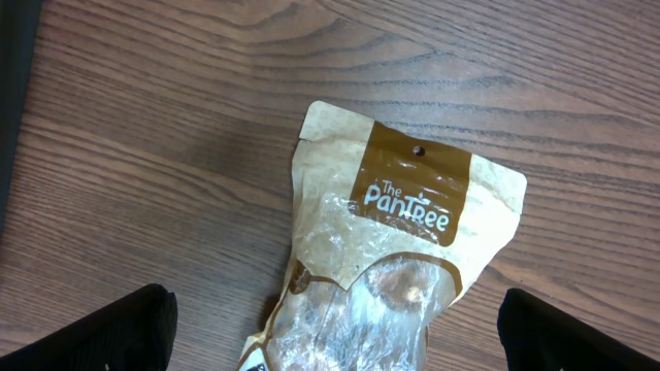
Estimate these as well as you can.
est. distance the spot at pixel (4, 226) to the spot at pixel (501, 68) (metres)	0.365
camera range to the spot at pixel (4, 226) (metres)	0.241
est. distance the spot at pixel (518, 96) to the spot at pixel (170, 44) (metres)	0.231
range to the spot at pixel (170, 44) (metres)	0.216
depth to the spot at pixel (84, 48) (metres)	0.217
viewer distance to the spot at pixel (518, 96) (metres)	0.220
the spot at pixel (528, 231) depth estimate (metres)	0.238
distance camera to the spot at pixel (501, 68) (metres)	0.217
